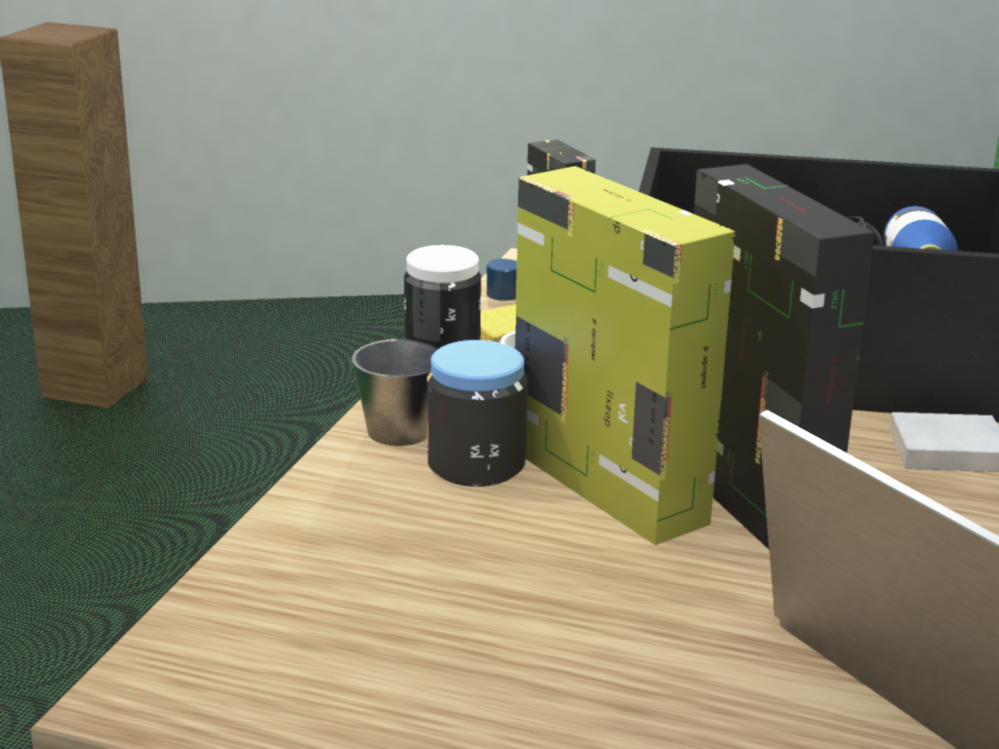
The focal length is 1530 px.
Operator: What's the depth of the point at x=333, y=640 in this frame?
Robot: 3.8 feet
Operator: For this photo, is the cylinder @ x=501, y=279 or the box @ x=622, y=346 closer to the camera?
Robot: the box
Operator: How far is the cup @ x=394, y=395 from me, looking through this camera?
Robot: 4.6 feet
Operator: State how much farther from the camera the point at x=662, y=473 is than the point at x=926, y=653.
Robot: 0.7 feet
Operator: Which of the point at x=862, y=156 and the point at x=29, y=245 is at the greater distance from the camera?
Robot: the point at x=862, y=156
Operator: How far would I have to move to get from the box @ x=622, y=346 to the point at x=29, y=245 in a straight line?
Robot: 8.1 feet
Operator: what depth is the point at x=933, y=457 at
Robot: 4.6 feet
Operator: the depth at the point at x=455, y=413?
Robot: 4.4 feet
